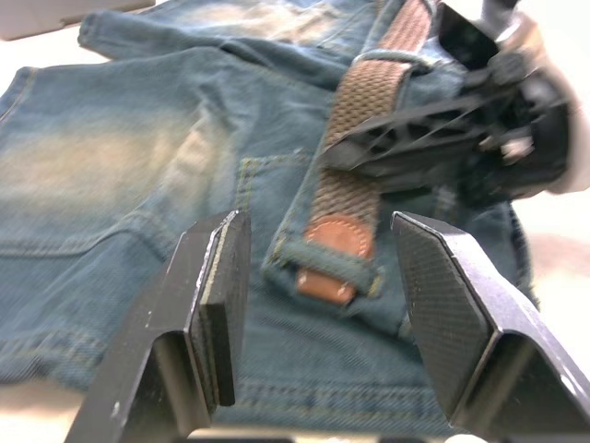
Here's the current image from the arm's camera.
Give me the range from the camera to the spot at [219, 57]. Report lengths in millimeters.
About 295 millimeters.
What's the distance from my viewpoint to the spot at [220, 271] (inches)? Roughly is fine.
I'd say 3 inches.
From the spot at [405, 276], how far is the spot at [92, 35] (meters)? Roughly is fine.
~0.37 meters
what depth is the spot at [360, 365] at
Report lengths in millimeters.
It's roughly 157 millimeters from the lens.
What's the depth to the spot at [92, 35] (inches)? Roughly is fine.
Roughly 13 inches.
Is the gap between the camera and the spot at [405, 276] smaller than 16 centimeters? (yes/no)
yes
